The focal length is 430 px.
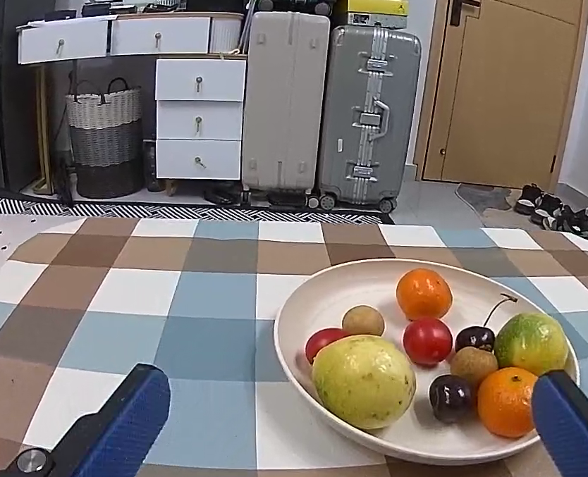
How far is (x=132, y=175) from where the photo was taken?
210.4 centimetres

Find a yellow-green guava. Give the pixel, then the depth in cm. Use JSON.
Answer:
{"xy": [363, 381], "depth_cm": 23.2}

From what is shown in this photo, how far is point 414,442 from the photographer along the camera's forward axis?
24.4 cm

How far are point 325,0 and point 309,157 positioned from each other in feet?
2.510

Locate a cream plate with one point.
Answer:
[502,449]

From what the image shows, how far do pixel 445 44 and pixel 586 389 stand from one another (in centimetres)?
249.5

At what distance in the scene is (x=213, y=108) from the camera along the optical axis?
6.250 feet

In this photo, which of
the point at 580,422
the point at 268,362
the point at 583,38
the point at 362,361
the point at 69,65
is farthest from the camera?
the point at 583,38

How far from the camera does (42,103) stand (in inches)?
74.26

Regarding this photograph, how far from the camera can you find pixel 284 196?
6.743 ft

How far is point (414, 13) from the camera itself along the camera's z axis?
2233mm

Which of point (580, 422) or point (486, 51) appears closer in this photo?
point (580, 422)

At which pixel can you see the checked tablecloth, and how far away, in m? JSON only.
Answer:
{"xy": [192, 344], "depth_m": 0.329}

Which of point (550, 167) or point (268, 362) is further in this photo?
point (550, 167)

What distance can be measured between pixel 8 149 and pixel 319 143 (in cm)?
159.8

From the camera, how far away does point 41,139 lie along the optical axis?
196.7cm

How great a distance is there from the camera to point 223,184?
6.866ft

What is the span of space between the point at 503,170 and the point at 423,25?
1120 mm

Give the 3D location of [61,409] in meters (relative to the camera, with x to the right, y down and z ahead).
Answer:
(-0.158, 0.111, 0.242)

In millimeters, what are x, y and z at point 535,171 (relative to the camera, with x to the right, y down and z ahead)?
(1679, -481, 2681)
